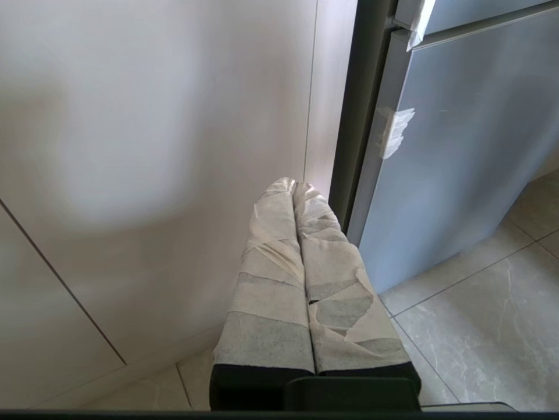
The distance from the camera to pixel (279, 123) is 637 millimeters.
Pixel (530, 255) and pixel (421, 335) differ in depth, and the closer of them is pixel (421, 335).
The direct distance between pixel (530, 255) and pixel (279, 123) works out to 1105 millimeters.
In this image, the depth of pixel (479, 238) is roughly 1271 millimeters.
From the viewpoint of this photo, pixel (227, 193) is 687 millimeters away.
The camera sees pixel (106, 98) at a depth of 465 millimeters.
Relative to the camera, pixel (375, 105) sits at a depth of 672 millimeters.
The actual distance between pixel (479, 238) and pixel (375, 105) is close to 805 millimeters.
